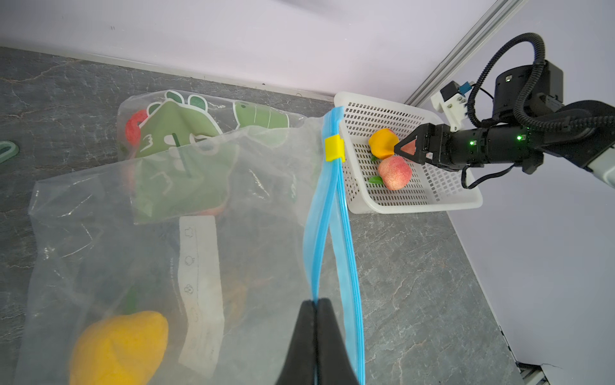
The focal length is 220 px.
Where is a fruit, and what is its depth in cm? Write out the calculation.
Pixel: (394, 169)
Edges: (382, 179), (409, 165)
Apparent span = sqrt((409 - 382)^2 + (179 - 165)^2) = 30 px
Physical span: about 6.5 cm
Distance = focal length * physical span / apparent span = 220 * 6.5 / 30 = 47.7 cm
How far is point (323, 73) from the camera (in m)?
0.578
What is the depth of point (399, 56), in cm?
58.4
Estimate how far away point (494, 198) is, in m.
0.543
